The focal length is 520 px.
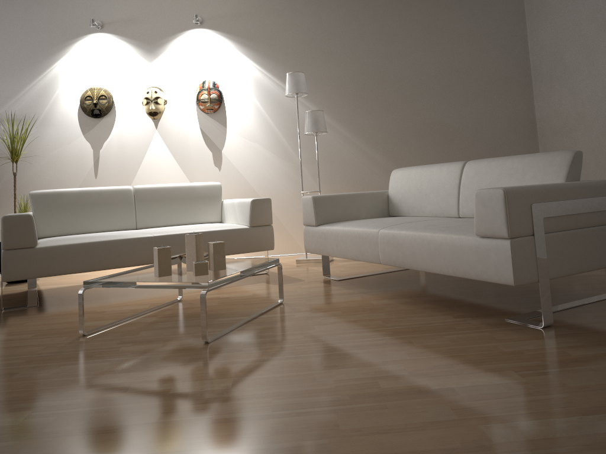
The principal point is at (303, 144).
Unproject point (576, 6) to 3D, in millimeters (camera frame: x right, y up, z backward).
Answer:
(2365, 1191, -4488)

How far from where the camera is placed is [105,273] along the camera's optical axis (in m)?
4.50

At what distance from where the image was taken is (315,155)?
5118 millimetres

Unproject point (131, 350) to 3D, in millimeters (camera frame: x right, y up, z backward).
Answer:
(-712, -857, -2146)

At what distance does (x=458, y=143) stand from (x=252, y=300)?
9.87ft

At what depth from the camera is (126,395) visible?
1.65m

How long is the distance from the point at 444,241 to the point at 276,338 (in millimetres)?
874

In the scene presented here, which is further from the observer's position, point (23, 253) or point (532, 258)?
point (23, 253)

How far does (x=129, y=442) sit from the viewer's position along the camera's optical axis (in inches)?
52.5

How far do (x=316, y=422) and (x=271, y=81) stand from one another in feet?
13.2

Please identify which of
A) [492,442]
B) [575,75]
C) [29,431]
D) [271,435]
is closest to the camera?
[492,442]

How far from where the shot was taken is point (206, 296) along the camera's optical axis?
3211mm

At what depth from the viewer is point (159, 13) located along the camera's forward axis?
517cm

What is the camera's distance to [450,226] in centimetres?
256

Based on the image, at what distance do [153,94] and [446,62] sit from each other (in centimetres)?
293

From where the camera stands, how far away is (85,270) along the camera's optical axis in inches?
128

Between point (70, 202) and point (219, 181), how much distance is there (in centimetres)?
151

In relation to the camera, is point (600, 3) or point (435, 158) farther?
point (435, 158)

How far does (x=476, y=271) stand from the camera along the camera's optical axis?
87.3 inches

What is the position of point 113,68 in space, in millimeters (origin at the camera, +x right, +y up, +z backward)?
(-1859, 741, -5094)

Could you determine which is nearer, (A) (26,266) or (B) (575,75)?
(A) (26,266)

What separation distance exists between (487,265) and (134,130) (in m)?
3.81

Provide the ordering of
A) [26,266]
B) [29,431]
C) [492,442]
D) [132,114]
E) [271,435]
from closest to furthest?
[492,442] < [271,435] < [29,431] < [26,266] < [132,114]
